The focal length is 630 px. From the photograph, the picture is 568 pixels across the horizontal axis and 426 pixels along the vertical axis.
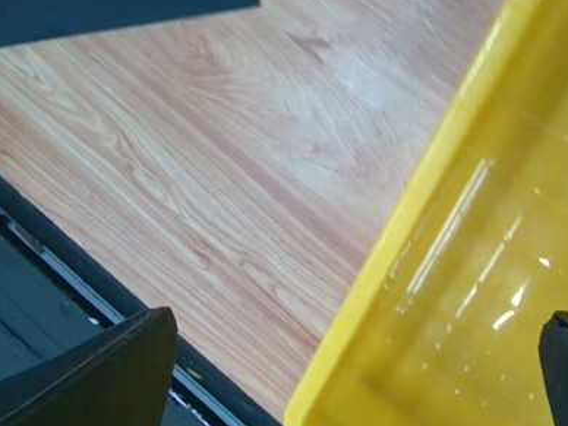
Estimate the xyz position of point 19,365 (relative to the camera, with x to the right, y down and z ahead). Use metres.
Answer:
(-0.195, 0.114, 0.488)

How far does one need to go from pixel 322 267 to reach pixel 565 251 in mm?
130

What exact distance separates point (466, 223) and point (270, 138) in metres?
0.116

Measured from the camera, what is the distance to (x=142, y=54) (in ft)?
1.241

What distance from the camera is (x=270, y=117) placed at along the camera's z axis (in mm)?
347

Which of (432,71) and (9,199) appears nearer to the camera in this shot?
(432,71)

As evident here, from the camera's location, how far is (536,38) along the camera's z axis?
10.36 inches

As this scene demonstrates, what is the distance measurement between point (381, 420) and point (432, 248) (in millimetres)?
98

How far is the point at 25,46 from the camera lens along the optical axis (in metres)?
0.421

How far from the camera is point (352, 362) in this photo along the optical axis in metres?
0.340

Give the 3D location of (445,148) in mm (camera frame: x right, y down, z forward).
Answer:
(64, -25, 243)

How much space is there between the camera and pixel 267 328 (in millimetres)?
380

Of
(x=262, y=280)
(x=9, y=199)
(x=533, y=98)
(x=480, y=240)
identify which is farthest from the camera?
(x=9, y=199)

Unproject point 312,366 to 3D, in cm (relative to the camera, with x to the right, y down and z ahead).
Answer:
(1.4, 7.3, 29.5)

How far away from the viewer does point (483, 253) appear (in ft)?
1.000

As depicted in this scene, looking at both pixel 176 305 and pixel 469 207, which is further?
pixel 176 305

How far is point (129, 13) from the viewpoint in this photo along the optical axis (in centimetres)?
37.6

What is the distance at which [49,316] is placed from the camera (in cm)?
46.6

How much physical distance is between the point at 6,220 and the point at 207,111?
0.194 m

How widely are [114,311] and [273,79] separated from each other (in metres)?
0.202

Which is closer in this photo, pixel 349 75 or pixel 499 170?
pixel 499 170

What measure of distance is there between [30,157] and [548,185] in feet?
1.089

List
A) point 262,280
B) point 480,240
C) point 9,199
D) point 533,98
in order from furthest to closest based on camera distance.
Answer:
point 9,199 > point 262,280 > point 480,240 > point 533,98
